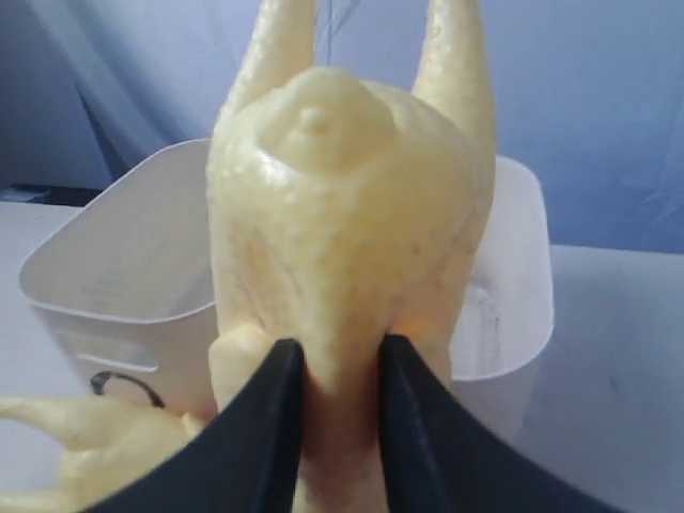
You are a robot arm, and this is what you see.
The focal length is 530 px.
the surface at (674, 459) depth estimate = 37.5 cm
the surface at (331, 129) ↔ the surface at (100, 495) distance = 32.6 cm
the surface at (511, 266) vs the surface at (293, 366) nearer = The surface at (293, 366)
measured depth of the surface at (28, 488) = 40.2 cm
